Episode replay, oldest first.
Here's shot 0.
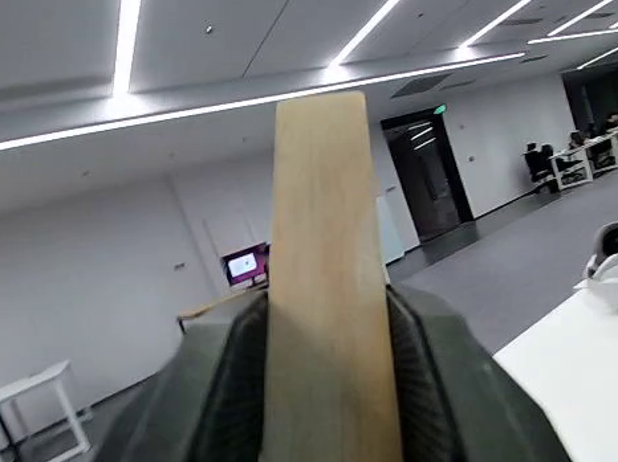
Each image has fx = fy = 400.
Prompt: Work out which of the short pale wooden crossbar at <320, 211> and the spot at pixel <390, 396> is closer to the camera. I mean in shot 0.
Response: the spot at pixel <390, 396>

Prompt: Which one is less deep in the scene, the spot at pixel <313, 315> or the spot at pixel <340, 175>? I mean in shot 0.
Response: the spot at pixel <313, 315>

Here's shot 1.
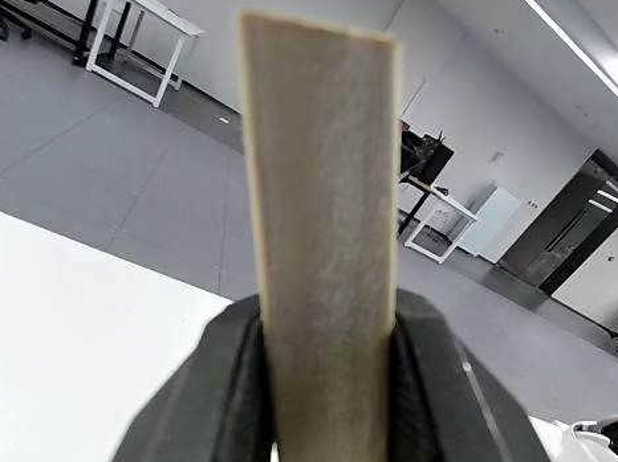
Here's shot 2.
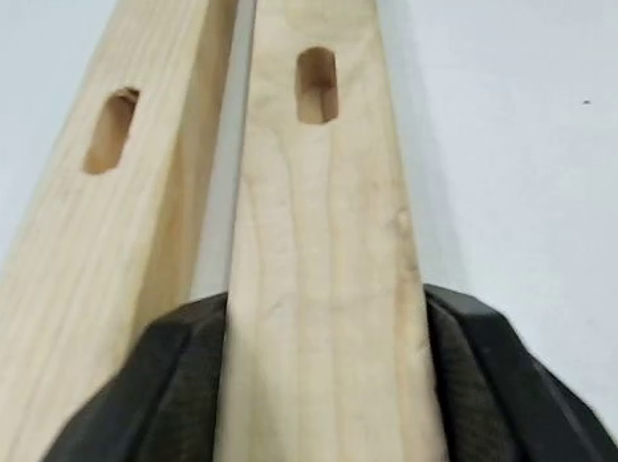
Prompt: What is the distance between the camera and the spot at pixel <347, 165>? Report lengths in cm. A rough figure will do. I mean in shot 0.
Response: 11 centimetres

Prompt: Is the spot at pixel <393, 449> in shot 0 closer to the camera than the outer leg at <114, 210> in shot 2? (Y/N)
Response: Y

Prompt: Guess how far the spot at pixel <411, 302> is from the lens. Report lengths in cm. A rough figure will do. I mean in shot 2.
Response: 8 centimetres

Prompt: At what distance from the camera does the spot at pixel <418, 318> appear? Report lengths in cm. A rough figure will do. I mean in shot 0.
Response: 7 centimetres

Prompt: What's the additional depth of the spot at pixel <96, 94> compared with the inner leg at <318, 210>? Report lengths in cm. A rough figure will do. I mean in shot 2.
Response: 3 centimetres

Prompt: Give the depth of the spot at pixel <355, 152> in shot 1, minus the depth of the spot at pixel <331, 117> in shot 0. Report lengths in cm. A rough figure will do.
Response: -5 centimetres

